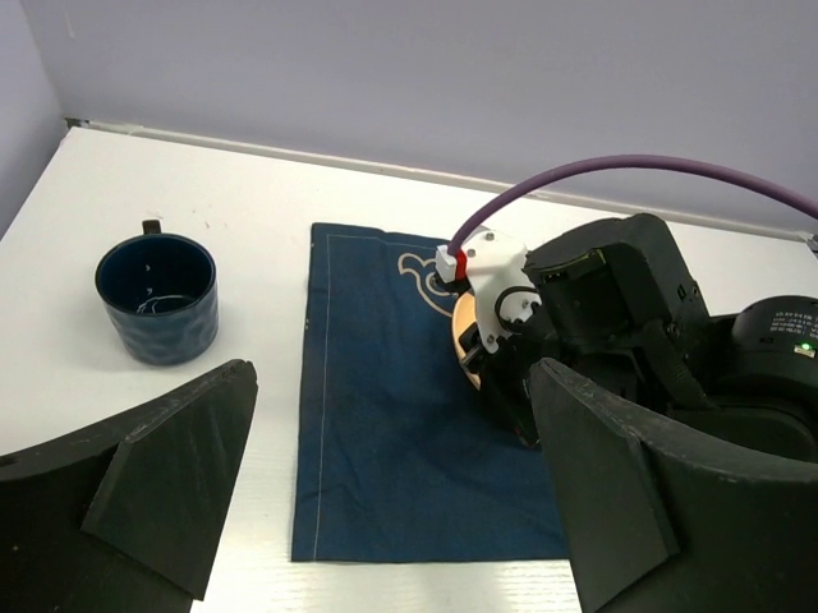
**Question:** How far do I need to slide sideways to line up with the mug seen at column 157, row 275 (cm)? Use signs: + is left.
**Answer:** 22.1

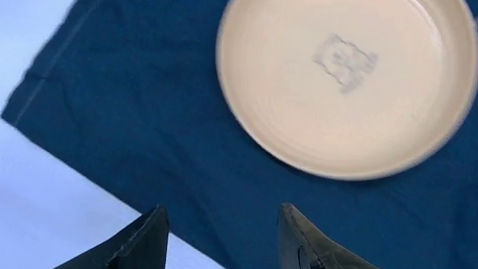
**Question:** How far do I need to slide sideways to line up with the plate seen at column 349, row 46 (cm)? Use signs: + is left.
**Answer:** -10.0

